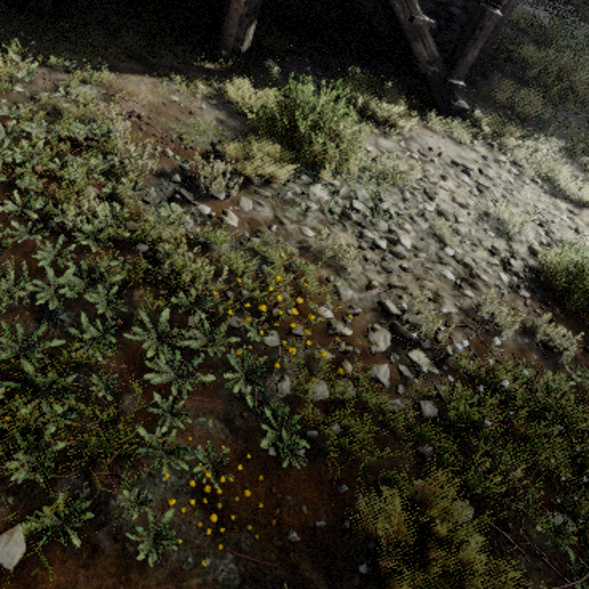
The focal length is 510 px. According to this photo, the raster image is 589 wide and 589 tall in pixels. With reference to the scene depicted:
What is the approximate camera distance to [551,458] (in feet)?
12.1

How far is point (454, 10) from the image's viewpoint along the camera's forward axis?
9283 mm

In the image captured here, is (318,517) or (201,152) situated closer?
(318,517)

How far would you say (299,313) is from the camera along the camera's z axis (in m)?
3.87

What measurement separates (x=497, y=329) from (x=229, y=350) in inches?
101

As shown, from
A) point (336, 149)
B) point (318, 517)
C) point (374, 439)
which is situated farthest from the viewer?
point (336, 149)

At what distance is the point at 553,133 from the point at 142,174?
7942mm

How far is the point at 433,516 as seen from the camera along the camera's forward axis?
9.39 ft

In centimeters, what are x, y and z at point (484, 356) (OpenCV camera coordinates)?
(157, 51, 434)

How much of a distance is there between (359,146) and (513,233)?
208 centimetres

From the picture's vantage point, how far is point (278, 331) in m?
3.67

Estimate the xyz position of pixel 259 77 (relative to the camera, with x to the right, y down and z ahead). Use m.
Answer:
(-0.47, -2.84, 6.60)

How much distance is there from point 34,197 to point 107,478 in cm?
215

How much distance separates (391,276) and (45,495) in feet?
10.7

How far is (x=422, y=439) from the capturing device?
3476 mm

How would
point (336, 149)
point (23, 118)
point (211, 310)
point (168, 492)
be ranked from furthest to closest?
1. point (336, 149)
2. point (23, 118)
3. point (211, 310)
4. point (168, 492)

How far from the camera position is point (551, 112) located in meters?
9.79

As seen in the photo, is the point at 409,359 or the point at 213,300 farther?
the point at 409,359

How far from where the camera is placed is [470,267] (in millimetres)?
5240

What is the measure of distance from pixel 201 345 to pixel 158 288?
583 millimetres

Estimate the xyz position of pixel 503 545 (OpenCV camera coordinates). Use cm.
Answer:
(124, 150, 315)

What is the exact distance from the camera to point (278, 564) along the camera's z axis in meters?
2.58

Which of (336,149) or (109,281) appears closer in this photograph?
(109,281)
